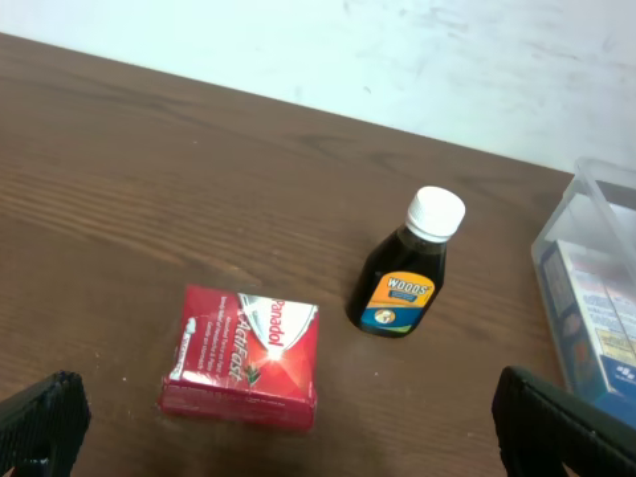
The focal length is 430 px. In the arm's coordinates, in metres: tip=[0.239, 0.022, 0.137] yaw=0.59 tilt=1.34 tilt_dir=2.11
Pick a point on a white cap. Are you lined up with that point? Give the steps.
White cap: pixel (437, 207)
Spot straight below the gripper: below the picture
Error right in the picture ≈ 0.102 m
Error up in the picture ≈ 0.153 m
Picture right, in the arm's axes = (cos(yaw), sin(yaw)) = (cos(0.59), sin(0.59)) = (0.831, 0.556)
Picture up, in the arm's axes = (-sin(yaw), cos(yaw)) = (-0.556, 0.831)
Move = error right × picture right + error up × picture up = 0.102 × (0.831, 0.556) + 0.153 × (-0.556, 0.831) = (0.000, 0.184) m
Goal = tip + move = (0.239, 0.022) + (0.000, 0.184) = (0.239, 0.206) m
Distance to move = √(0.000² + 0.184²) = 0.184 m
Lined up (within 0.02 m)? 0.184 ≥ 0.02, so no
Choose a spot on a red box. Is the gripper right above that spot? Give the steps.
Red box: pixel (240, 378)
Spot straight below the gripper: below the picture
Error right in the picture ≈ 0.003 m
Error up in the picture ≈ 0.078 m
Picture right, in the arm's axes = (cos(yaw), sin(yaw)) = (cos(0.59), sin(0.59)) = (0.831, 0.556)
Picture up, in the arm's axes = (-sin(yaw), cos(yaw)) = (-0.556, 0.831)
Move = error right × picture right + error up × picture up = 0.003 × (0.831, 0.556) + 0.078 × (-0.556, 0.831) = (-0.041, 0.066) m
Goal = tip + move = (0.239, 0.022) + (-0.041, 0.066) = (0.198, 0.088) m
Distance to move = √((-0.041)² + 0.066²) = 0.078 m
Lined up (within 0.02 m)? 0.078 ≥ 0.02, so no
